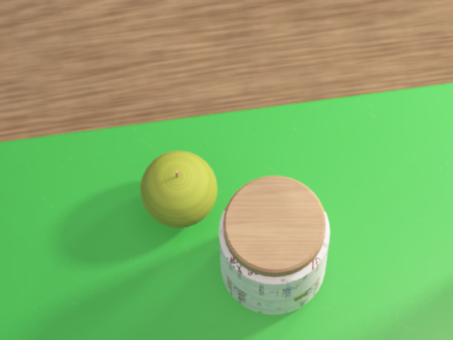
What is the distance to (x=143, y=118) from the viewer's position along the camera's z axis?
2464mm

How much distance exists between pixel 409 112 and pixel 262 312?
222 millimetres

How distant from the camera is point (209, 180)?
1.400 meters

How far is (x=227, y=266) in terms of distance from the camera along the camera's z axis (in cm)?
135.2

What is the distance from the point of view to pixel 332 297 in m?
1.412

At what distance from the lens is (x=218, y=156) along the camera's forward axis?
1460 millimetres

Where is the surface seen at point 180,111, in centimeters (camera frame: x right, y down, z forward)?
(-6.6, -8.4, 246.7)

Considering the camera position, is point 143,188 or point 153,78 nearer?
point 143,188

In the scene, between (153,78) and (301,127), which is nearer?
(301,127)

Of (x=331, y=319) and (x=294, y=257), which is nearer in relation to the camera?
(x=294, y=257)

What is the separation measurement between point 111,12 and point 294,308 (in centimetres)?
120.3

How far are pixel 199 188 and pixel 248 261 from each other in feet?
0.340

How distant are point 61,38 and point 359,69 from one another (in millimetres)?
438

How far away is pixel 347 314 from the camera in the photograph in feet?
4.615

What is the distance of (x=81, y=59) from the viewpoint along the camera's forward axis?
98.42 inches

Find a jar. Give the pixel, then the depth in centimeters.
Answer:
(273, 245), 131.7 centimeters

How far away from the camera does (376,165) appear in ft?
4.775

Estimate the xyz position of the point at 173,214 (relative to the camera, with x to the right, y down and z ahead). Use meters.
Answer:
(-0.043, 0.037, 1.394)
